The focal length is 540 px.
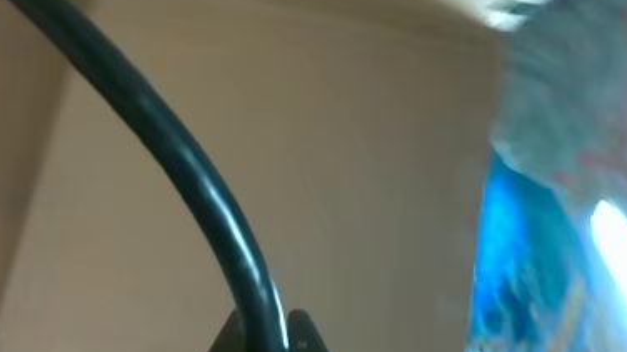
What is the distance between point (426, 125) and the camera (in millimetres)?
972

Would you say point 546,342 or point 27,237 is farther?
point 546,342

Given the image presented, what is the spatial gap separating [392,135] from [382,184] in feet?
0.29

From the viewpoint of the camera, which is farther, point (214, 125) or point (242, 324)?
point (214, 125)

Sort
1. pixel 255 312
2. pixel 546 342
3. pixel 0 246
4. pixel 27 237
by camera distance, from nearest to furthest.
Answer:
pixel 255 312
pixel 0 246
pixel 27 237
pixel 546 342

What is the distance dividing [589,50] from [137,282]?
2.45 meters

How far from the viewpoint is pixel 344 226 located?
943 mm

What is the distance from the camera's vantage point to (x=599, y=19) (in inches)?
103.14

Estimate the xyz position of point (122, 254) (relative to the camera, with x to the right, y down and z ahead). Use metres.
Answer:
(-0.325, 0.132, 0.905)

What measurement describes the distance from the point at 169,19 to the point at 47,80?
0.24 meters

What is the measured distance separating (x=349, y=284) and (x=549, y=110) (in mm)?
1975

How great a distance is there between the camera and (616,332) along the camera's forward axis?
8.006ft

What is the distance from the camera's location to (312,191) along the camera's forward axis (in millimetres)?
943

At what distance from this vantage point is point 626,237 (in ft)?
7.97

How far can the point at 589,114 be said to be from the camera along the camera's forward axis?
2558mm

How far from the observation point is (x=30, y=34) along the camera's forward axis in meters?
0.77

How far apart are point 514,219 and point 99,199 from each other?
200.8cm

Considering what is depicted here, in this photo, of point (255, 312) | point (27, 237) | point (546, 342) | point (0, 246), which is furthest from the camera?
point (546, 342)

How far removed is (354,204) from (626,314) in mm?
2041

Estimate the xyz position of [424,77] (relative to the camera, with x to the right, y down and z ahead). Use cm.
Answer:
(19.7, -17.8, 97.9)

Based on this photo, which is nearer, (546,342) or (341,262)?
(341,262)

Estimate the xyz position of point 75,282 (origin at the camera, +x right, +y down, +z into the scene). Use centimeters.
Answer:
(-40.2, 18.0, 89.6)

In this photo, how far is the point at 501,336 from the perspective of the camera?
2.41 m
